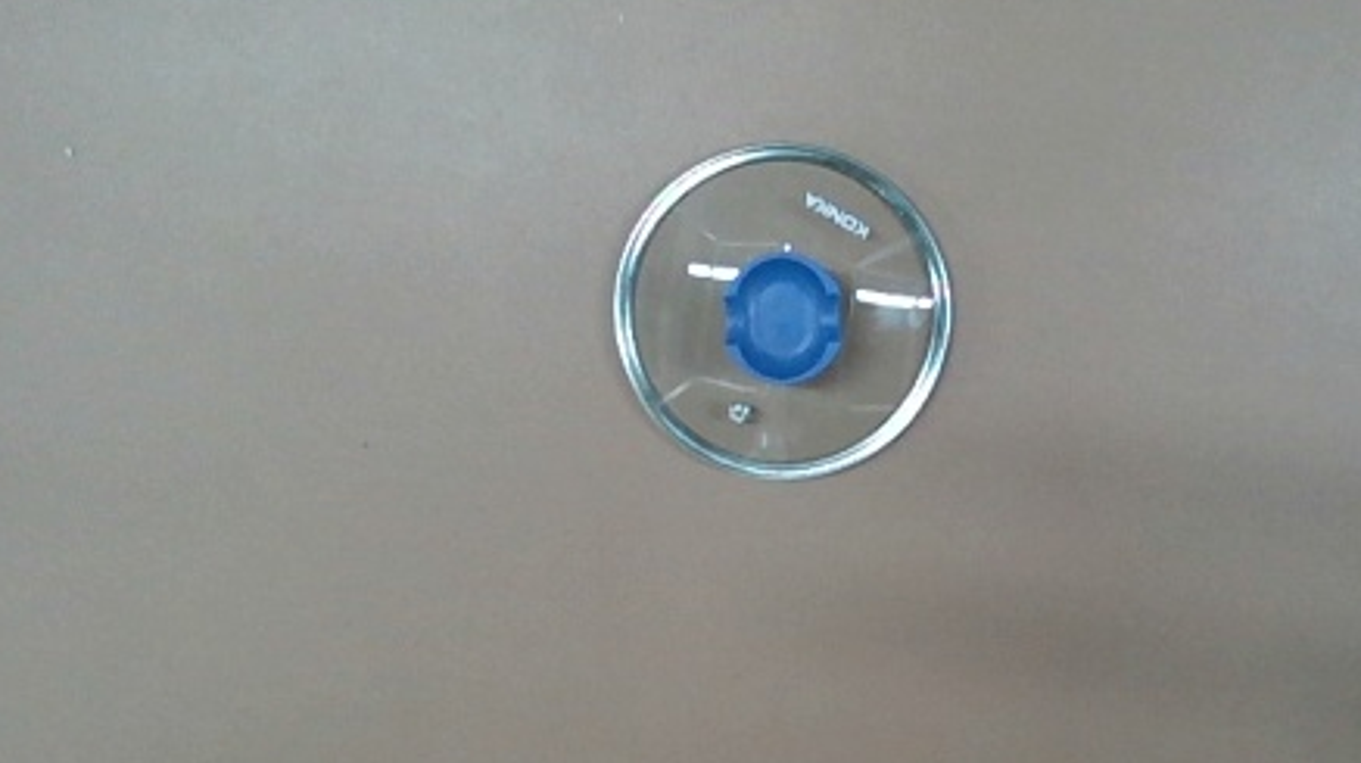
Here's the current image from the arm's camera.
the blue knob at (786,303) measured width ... 0.055 metres
